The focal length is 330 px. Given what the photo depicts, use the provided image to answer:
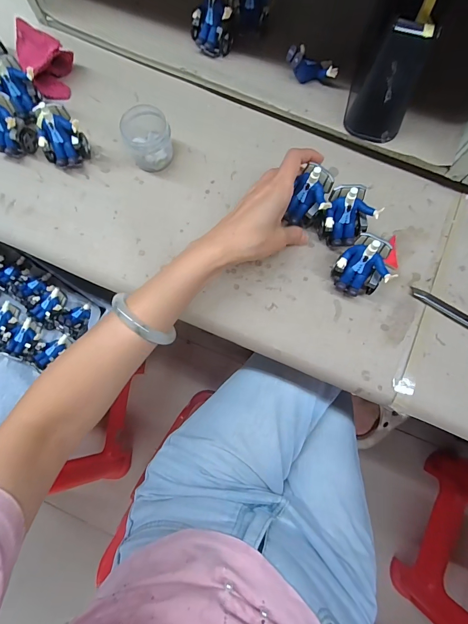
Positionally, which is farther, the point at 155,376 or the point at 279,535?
the point at 155,376

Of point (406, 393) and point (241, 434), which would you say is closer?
point (406, 393)

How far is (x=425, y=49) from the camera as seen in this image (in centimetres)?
29.3

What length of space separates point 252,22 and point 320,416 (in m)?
0.523

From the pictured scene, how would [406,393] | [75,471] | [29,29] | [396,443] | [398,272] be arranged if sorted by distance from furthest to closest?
[396,443], [75,471], [29,29], [398,272], [406,393]

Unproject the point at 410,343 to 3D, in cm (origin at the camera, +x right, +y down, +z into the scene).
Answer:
(18.2, 3.3, 33.9)

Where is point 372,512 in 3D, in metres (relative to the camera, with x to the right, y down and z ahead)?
(0.432, 0.622, 1.021)

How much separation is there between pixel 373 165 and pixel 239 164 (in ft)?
0.536

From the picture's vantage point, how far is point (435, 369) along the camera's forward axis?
13.17 inches

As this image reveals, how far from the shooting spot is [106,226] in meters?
0.379

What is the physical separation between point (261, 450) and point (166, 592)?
173 millimetres

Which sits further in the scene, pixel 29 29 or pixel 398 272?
pixel 29 29

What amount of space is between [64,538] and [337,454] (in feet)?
3.014

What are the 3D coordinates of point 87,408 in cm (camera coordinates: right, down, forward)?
(-12.5, 8.2, 28.0)

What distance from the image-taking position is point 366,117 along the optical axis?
1.163 ft

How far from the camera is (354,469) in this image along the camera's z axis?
47.8cm

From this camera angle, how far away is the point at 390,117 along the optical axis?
348 millimetres

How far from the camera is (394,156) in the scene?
0.378m

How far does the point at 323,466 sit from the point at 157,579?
0.246 meters

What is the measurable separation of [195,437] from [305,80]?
478 mm

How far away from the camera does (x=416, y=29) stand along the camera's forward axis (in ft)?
0.938

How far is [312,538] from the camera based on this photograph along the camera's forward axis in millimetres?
398

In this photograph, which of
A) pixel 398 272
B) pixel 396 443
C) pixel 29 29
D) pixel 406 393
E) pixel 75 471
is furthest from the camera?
pixel 396 443
